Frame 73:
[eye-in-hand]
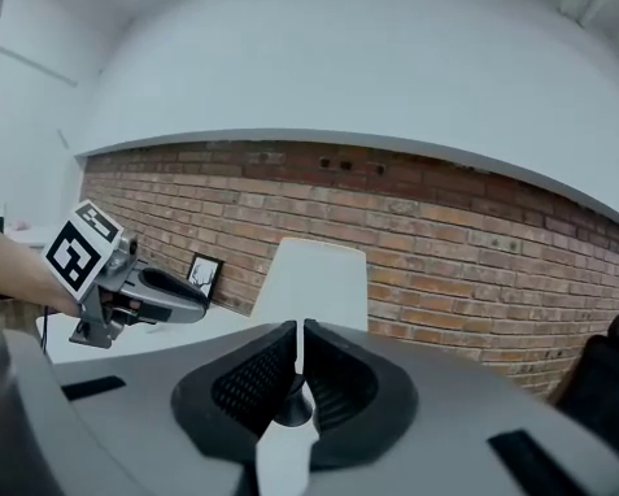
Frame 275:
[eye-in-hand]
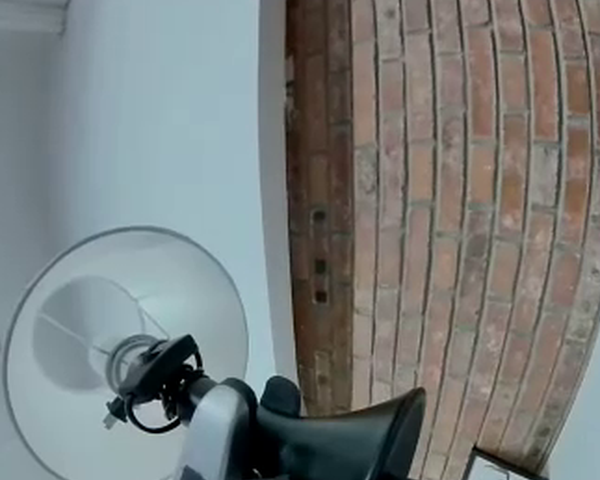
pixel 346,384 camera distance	65.4 centimeters
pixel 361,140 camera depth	60.1 centimeters
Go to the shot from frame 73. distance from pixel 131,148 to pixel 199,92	79.1 centimeters
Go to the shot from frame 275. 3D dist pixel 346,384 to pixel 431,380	23.0 centimeters
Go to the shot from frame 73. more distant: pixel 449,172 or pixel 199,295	pixel 449,172
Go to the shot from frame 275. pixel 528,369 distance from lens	41.3 centimeters
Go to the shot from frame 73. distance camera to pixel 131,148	89.5 centimeters
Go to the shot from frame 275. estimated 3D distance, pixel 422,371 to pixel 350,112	59.2 centimeters
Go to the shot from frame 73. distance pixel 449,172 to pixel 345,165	35.6 centimeters
